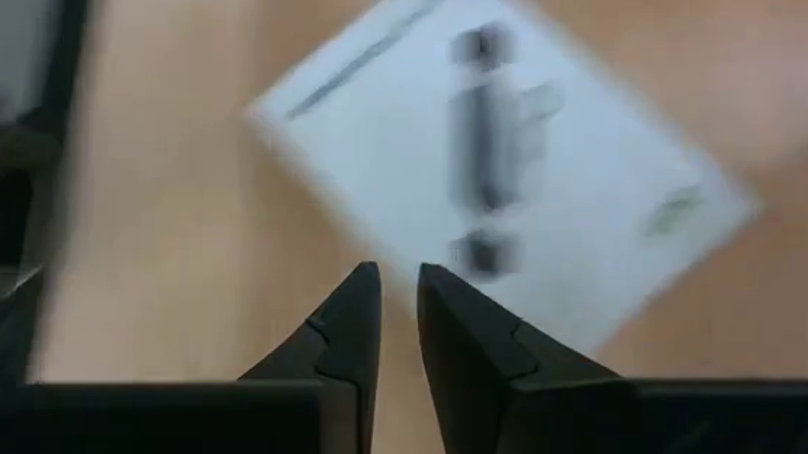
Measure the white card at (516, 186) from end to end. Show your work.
Actual span ≈ 12.5 cm
Edges: (343, 32), (644, 301)
Span in pixels = √((644 - 343)² + (301 - 32)²) = 404 px
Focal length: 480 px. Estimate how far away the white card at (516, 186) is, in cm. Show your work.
Depth = focal length · actual span / span in pixels = 480 · 12.5 / 404 = 14.9 cm
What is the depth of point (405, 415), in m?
0.130
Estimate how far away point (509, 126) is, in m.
0.147
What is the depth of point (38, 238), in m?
0.152
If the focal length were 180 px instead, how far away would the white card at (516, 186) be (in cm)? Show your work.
Depth = focal length · actual span / span in pixels = 180 · 12.5 / 404 = 5.6 cm
